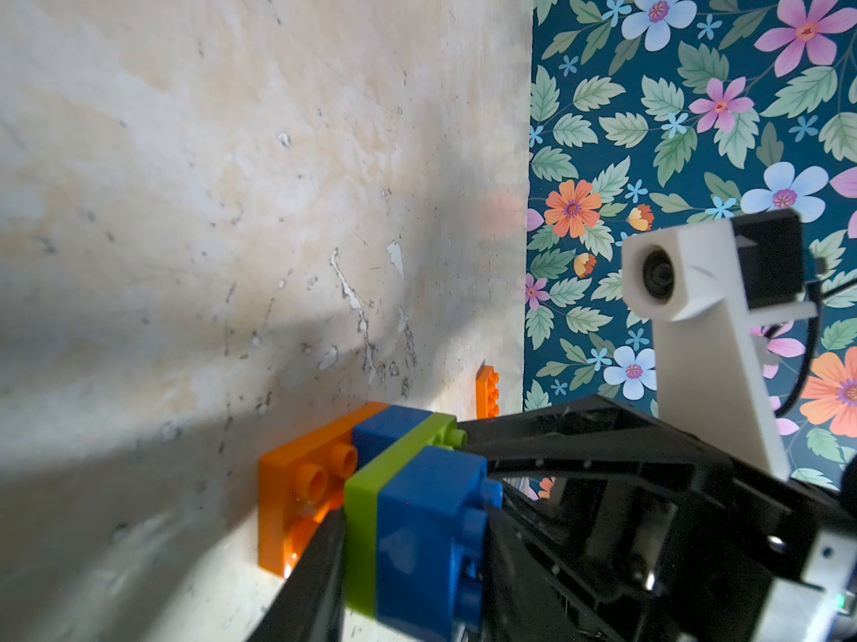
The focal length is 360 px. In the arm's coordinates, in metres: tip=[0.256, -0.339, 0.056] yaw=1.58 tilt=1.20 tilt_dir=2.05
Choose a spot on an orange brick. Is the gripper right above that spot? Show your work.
Orange brick: pixel (305, 489)
Going straight down, the gripper lands at: (329, 503)
Gap right in the image ~ -0.011 m
Gap up in the image ~ 0.009 m
Image right, in the arm's axes = (cos(yaw), sin(yaw)) = (cos(1.58), sin(1.58)) = (-0.009, 1.000)
Image up, in the arm's axes = (-sin(yaw), cos(yaw)) = (-1.000, -0.009)
Move = gap right * image right + gap up * image up = -0.011 * (-0.009, 1.000) + 0.009 * (-1.000, -0.009) = (-0.009, -0.011) m
Goal = tip + move = (0.256, -0.339) + (-0.009, -0.011) = (0.247, -0.350) m
Length of the move = sqrt((-0.009)**2 + (-0.011)**2) = 0.014 m
Lined up (within 0.02 m)? 0.014 < 0.02, so yes
